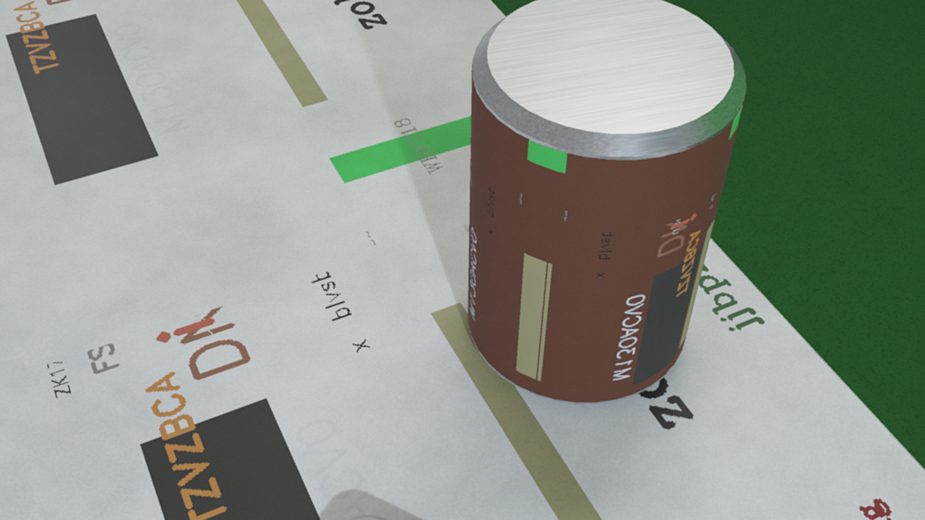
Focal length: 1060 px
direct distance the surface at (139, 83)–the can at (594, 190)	26.2 cm
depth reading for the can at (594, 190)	27.0 cm
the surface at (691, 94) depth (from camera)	27.3 cm
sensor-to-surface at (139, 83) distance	45.8 cm
